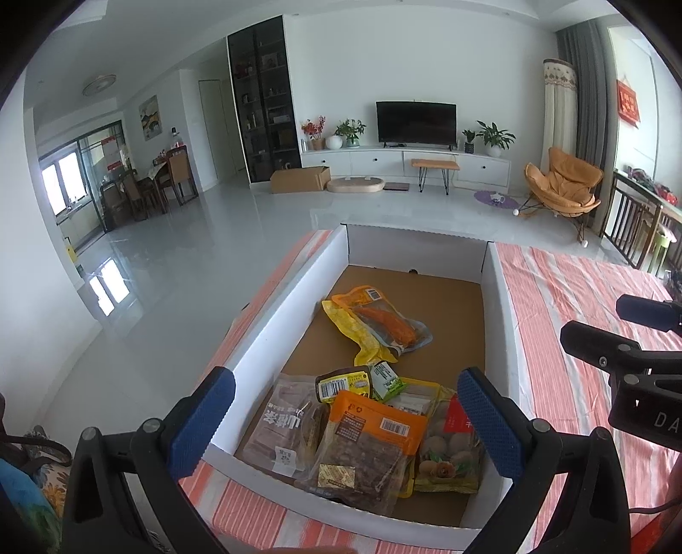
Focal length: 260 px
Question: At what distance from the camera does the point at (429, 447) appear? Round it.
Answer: 0.2 metres

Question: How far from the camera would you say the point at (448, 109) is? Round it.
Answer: 2.3 metres

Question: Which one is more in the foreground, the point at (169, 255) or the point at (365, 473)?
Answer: the point at (365, 473)

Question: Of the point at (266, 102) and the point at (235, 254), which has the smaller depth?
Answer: the point at (235, 254)

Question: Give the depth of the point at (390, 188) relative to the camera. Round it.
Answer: 2.6 metres

